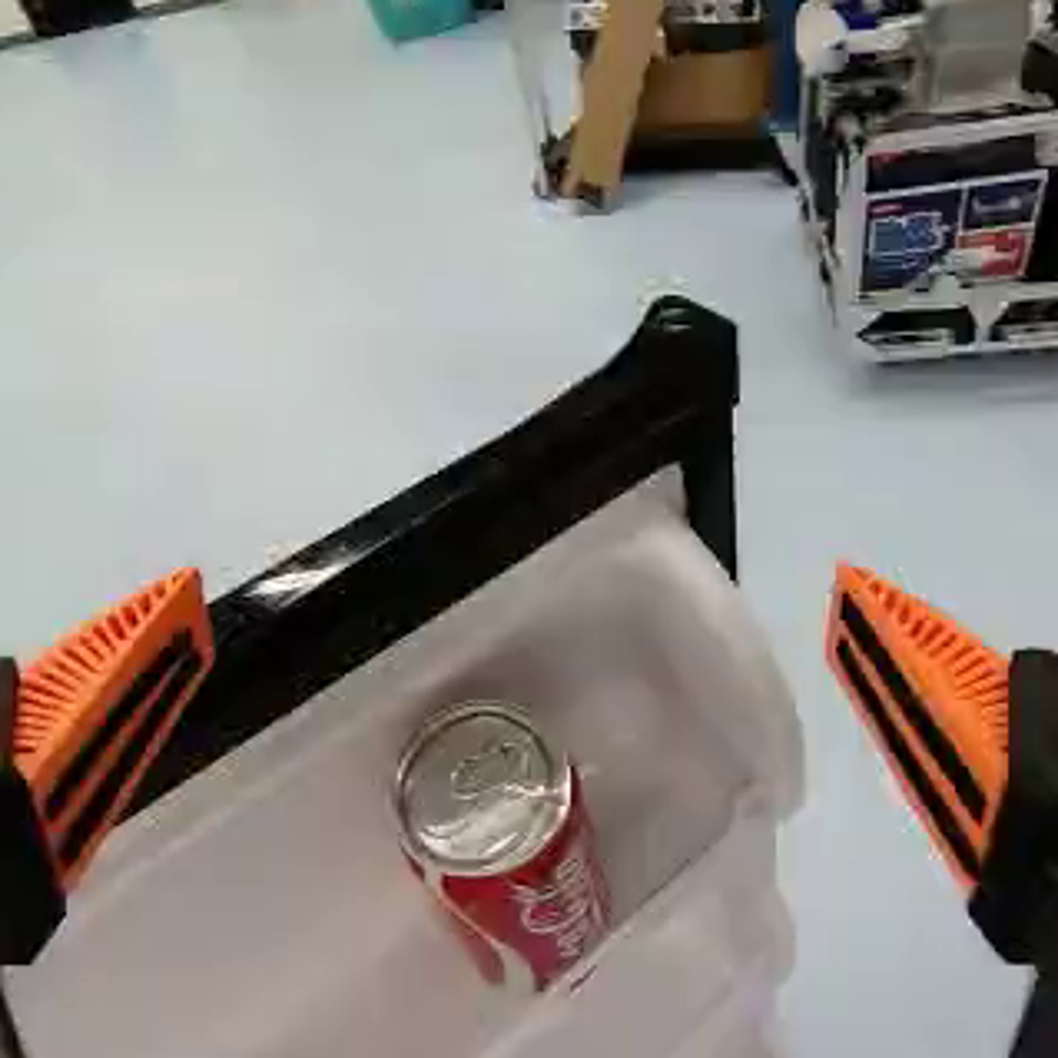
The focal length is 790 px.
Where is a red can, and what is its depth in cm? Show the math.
Location: (495, 830)
Edge pixels: (432, 889), (579, 792)
Apparent size = √((579 - 432)² + (889 - 792)²) = 176 px
True size ≈ 5.1 cm
Distance = focal length · true size / apparent size = 790 · 5.1 / 176 = 22.9 cm
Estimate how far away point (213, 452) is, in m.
1.605
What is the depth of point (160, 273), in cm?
234.3
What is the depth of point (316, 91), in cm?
349.5
